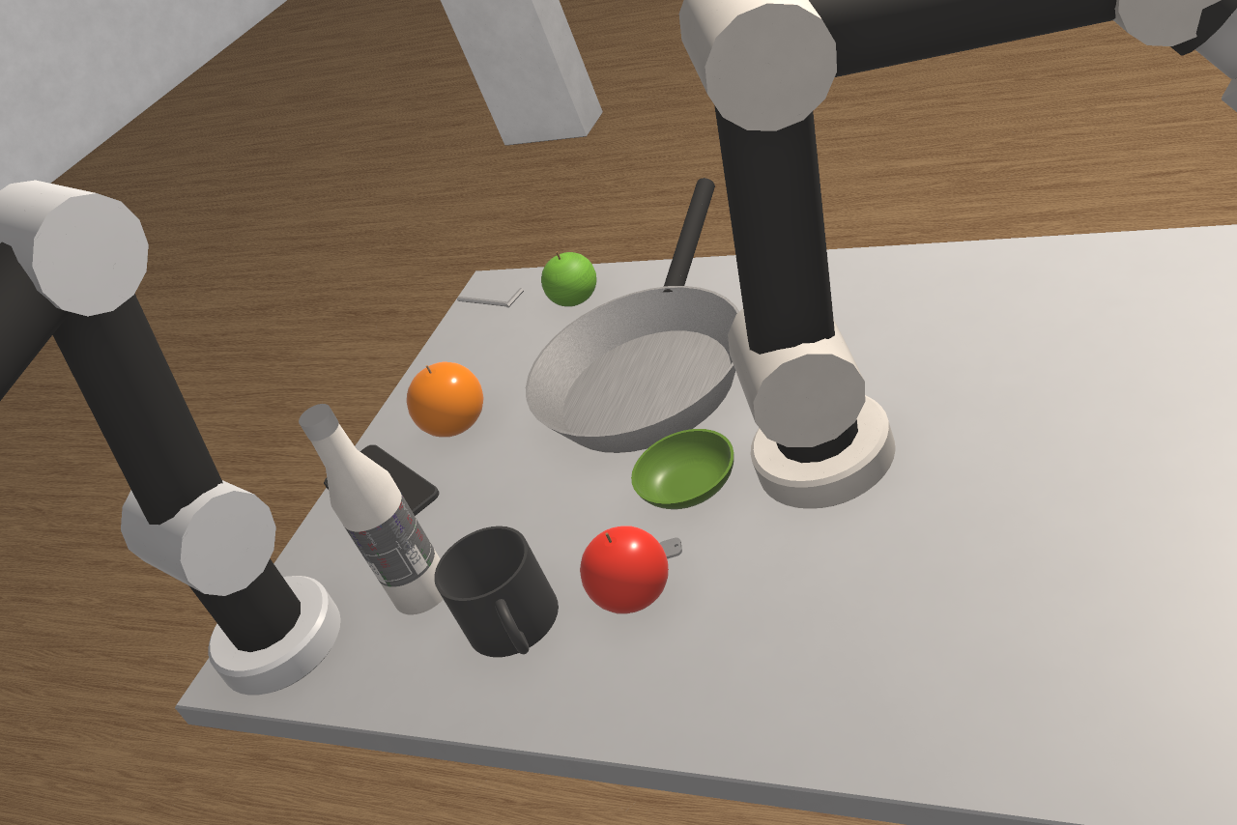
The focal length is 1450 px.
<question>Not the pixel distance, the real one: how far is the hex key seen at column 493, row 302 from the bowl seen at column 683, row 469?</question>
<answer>0.46 metres</answer>
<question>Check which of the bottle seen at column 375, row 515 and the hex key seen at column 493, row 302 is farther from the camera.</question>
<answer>the hex key</answer>
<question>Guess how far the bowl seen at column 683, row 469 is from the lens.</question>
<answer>1.40 metres</answer>
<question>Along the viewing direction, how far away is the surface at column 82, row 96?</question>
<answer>4.65 metres</answer>
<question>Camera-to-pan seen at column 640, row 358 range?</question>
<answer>1.57 metres</answer>
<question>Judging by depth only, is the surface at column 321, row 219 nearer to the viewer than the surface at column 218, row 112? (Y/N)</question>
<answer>Y</answer>
